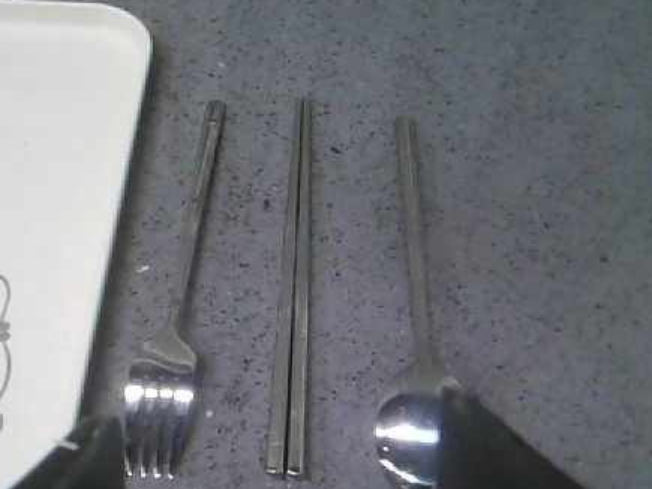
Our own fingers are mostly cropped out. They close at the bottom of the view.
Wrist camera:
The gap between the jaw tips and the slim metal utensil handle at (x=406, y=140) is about 254 millimetres.
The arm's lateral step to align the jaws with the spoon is 46 millimetres right.
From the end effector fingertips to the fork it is 167 millimetres.
